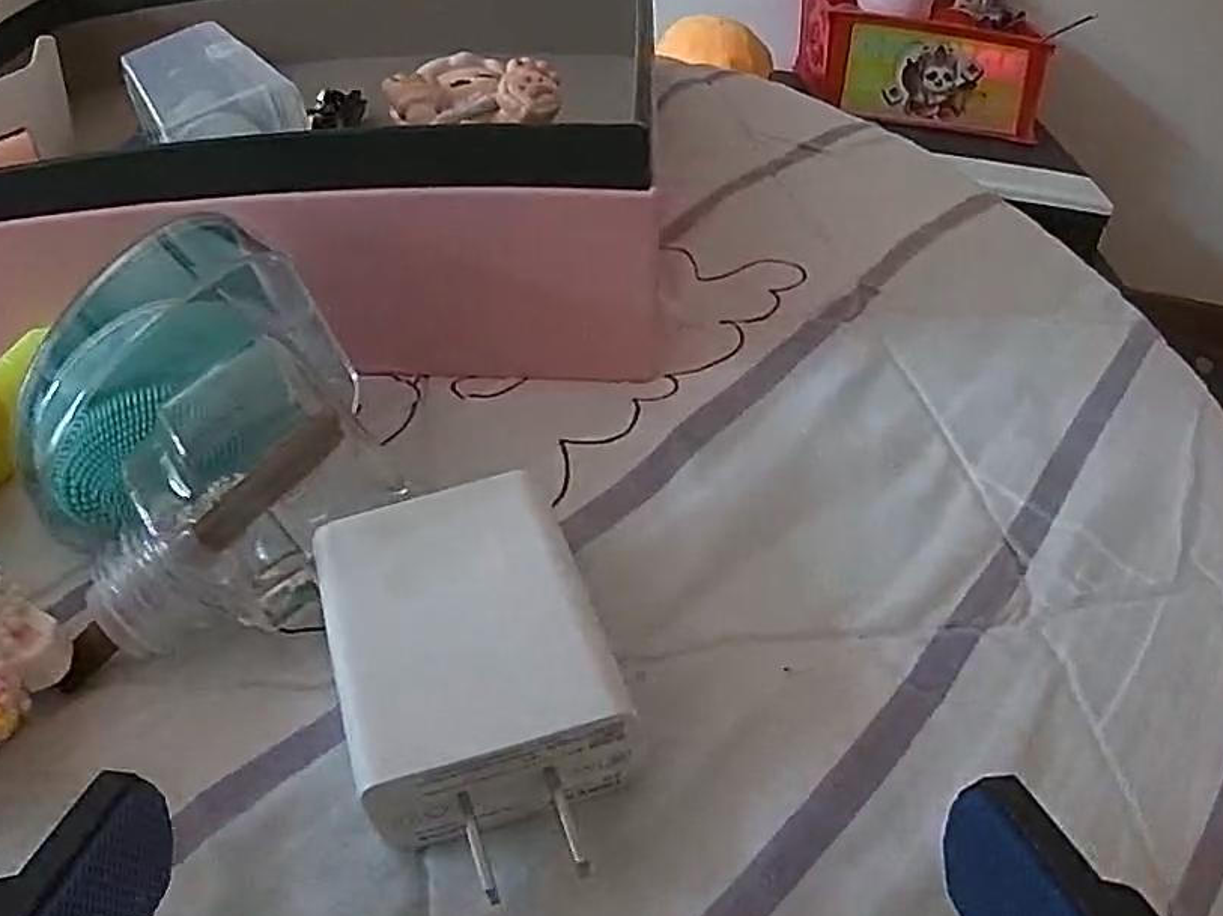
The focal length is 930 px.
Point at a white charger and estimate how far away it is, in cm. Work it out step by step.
Pixel: (480, 652)
Endpoints: (345, 732), (611, 653)
Apparent size = √((611 - 345)² + (732 - 653)²) = 277 px
Real size ≈ 3.8 cm
Distance = focal length · real size / apparent size = 930 · 3.8 / 277 = 12.8 cm
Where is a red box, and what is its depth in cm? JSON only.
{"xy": [931, 72], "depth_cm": 105.6}
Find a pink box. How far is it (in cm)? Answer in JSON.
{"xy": [420, 276], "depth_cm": 18.8}
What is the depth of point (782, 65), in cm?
125.1
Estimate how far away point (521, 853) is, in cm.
12.7
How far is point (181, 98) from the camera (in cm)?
19.1
